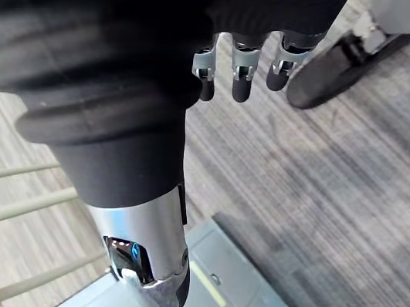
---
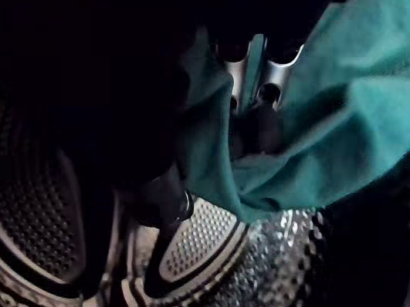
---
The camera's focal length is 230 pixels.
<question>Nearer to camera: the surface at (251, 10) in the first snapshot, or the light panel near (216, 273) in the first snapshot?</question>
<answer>the surface at (251, 10) in the first snapshot</answer>
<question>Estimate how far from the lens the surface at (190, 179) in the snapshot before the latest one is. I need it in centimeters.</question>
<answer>around 57.0 centimeters</answer>
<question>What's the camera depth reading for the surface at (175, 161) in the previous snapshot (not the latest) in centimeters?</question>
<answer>around 6.7 centimeters</answer>
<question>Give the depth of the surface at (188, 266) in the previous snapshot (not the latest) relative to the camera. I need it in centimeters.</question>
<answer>around 8.8 centimeters</answer>
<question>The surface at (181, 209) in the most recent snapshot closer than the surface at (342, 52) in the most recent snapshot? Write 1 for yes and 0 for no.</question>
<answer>1</answer>
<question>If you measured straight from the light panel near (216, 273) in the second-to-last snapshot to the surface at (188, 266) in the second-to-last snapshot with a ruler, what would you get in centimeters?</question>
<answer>around 41.2 centimeters</answer>
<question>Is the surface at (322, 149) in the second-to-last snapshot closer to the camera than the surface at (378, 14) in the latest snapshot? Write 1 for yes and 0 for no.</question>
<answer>0</answer>
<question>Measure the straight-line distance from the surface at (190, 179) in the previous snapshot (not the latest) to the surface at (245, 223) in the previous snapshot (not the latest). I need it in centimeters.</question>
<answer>around 16.5 centimeters</answer>
